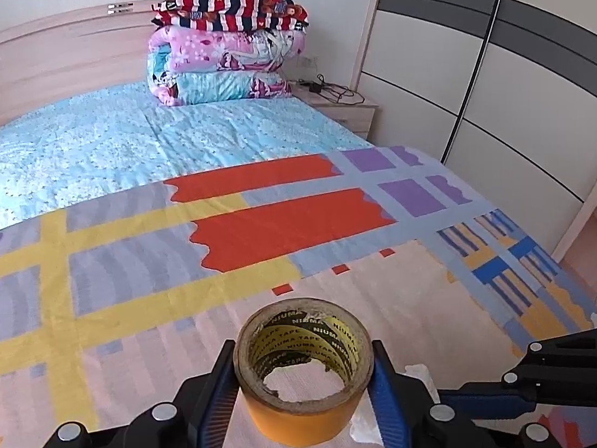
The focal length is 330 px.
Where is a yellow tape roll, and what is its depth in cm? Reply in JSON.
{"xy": [298, 330], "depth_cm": 12.4}
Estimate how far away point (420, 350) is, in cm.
20.8
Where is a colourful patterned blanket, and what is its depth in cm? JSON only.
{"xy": [85, 311], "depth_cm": 17.7}
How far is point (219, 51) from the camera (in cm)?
107.4
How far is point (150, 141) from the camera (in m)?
0.892
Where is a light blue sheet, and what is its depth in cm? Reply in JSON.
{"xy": [109, 140], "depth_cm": 87.1}
